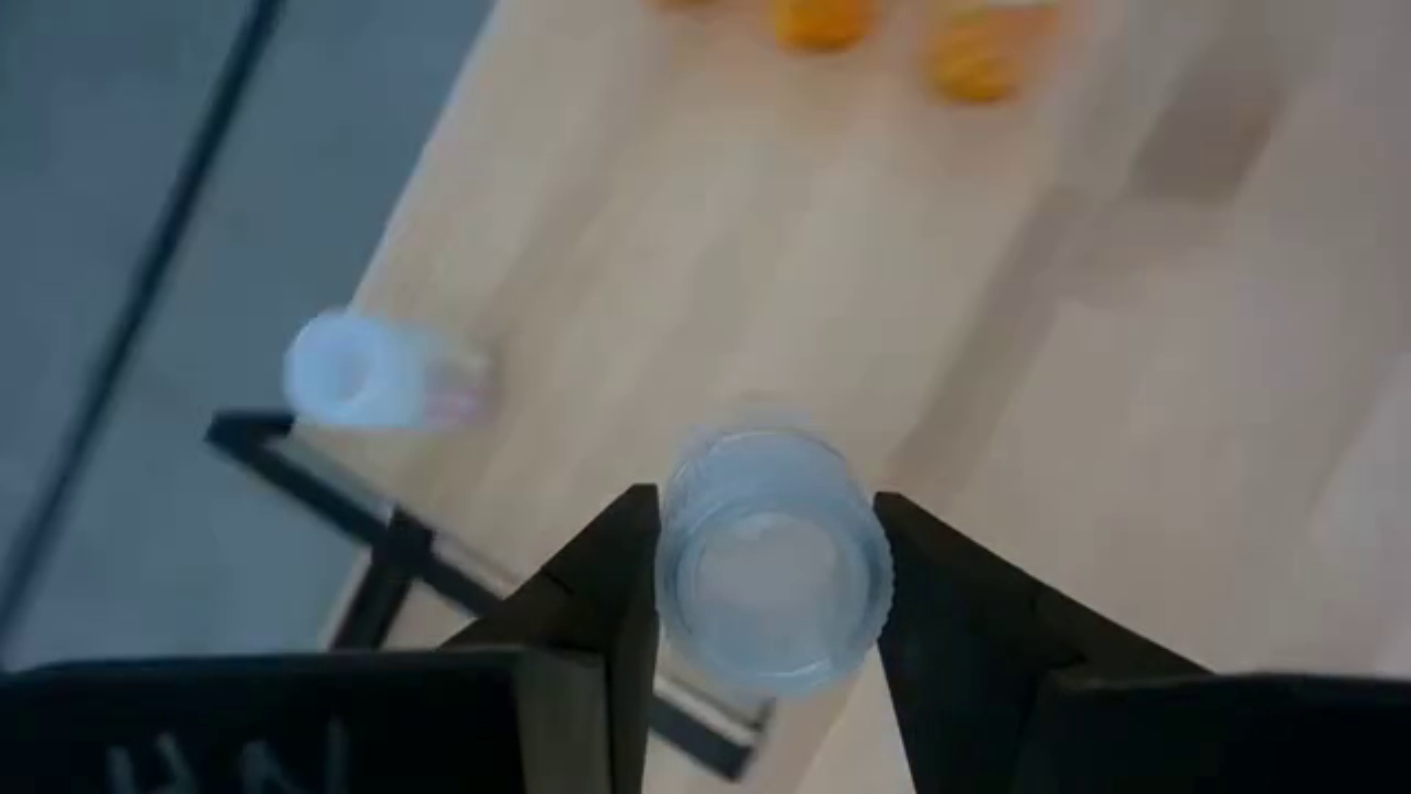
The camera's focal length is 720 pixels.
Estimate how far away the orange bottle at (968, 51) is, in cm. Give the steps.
Real span ≈ 3.2 cm
Edges: (929, 51), (1037, 51)
Span in the image = 1037 − 929 = 108 px
Depth = focal length × real span / span in the image = 720 × 3.2 / 108 = 21.3 cm
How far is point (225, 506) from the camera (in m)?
1.360
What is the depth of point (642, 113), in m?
0.237
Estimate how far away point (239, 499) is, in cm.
135.5
